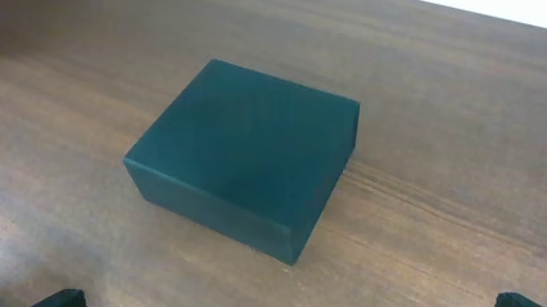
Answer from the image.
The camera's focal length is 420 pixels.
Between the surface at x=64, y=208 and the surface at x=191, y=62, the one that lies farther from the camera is the surface at x=191, y=62.
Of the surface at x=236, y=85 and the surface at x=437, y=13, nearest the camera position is the surface at x=236, y=85.
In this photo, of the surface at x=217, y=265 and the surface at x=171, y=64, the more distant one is the surface at x=171, y=64.
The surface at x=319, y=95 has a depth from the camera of 19.4 inches.
